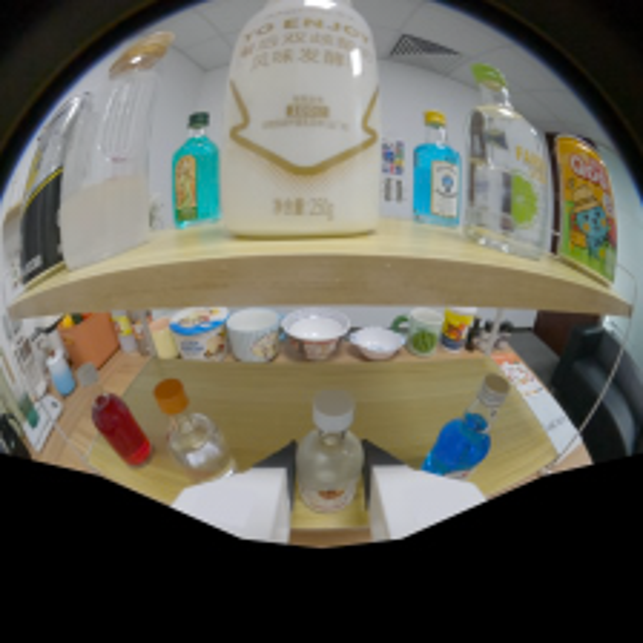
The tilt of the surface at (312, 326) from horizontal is 32 degrees.
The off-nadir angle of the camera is 63 degrees.
